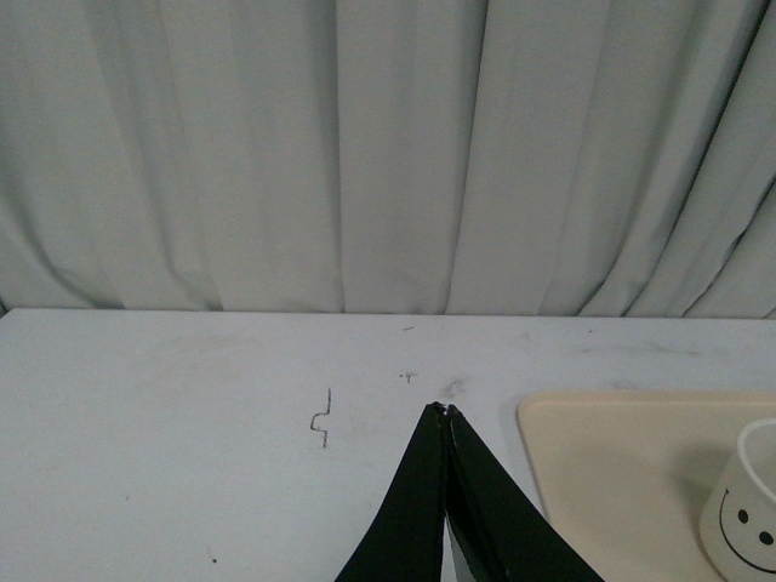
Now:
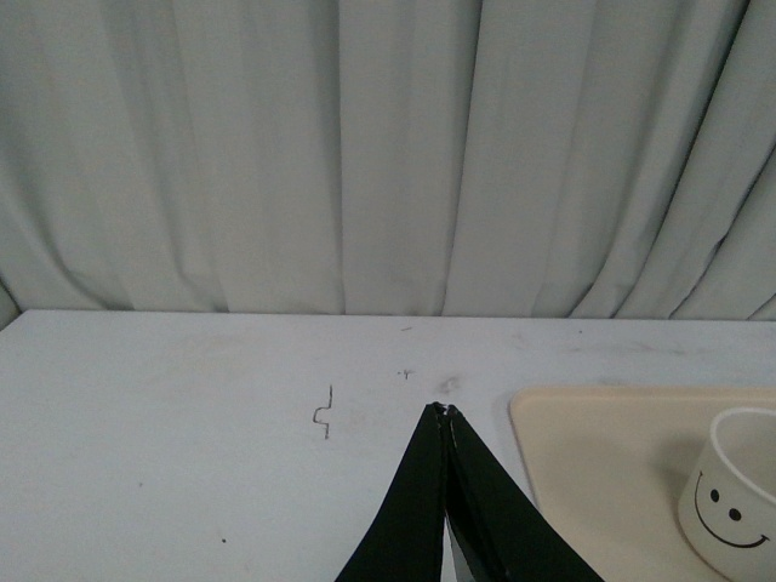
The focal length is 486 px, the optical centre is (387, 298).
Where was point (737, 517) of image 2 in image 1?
[769, 541]
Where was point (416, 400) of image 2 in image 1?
[418, 405]
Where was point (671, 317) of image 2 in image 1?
[684, 315]
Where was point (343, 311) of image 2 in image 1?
[342, 309]
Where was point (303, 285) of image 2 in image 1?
[300, 283]
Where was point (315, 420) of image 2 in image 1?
[313, 427]
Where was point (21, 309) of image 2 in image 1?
[6, 308]
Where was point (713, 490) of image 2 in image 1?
[741, 510]
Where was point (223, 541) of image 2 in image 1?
[214, 561]
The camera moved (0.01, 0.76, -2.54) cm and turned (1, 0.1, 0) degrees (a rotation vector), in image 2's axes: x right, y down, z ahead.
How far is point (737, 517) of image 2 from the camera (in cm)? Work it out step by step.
In image 1: (769, 541)
Lens distortion: small
Corrected for the turn = (769, 541) rotated by (-1, -0.1, 0) degrees = (771, 551)
Parallax in x = 771 - 737 = 34 px
Pixels from centre = 771 - 387 = 384 px
Depth = (focal length × move right - pixels from centre × move ahead) / parallax = (486 × 0.01 - 384 × (-2.54)) / 34 = (4.86 - (-975.36)) / 34 = 980.22 / 34 = 28.8 cm
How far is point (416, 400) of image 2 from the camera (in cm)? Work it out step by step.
In image 1: (418, 405)
Lens distortion: small
Corrected for the turn = (418, 405) rotated by (-1, -0.1, 0) degrees = (417, 414)
Parallax in y = 414 - 400 = 14 px
Pixels from centre = 414 - 298 = 116 px
Depth = (focal length × move down - pixels from centre × move ahead) / parallax = (486 × 0.76 - 116 × (-2.54)) / 14 = (369.36 - (-294.64)) / 14 = 664 / 14 = 47.4 cm
